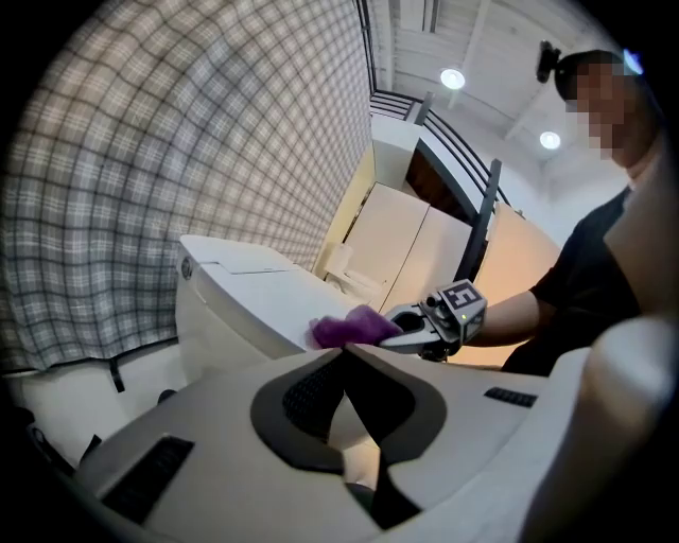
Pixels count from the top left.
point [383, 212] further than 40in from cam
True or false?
true
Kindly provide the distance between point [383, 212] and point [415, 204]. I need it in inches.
19.4in
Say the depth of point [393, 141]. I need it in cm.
210.3cm
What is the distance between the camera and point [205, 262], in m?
0.263m
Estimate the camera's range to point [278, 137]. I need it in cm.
51.0cm
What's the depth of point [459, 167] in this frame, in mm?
2098mm
